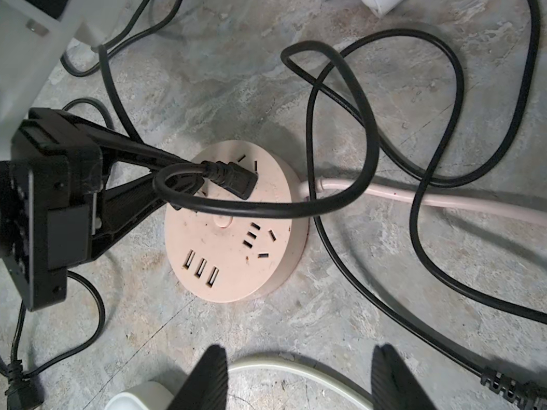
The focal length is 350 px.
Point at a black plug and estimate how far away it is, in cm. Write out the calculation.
Pixel: (226, 175)
Opposite edges: (202, 162), (253, 188)
Size in pixels = √((253 - 202)² + (188 - 162)²) = 57 px
Actual size ≈ 3.8 cm
Depth = focal length × actual size / size in pixels = 350 × 3.8 / 57 = 23.3 cm
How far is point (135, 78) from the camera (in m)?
0.36
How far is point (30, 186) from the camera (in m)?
0.13
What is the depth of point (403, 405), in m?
0.07
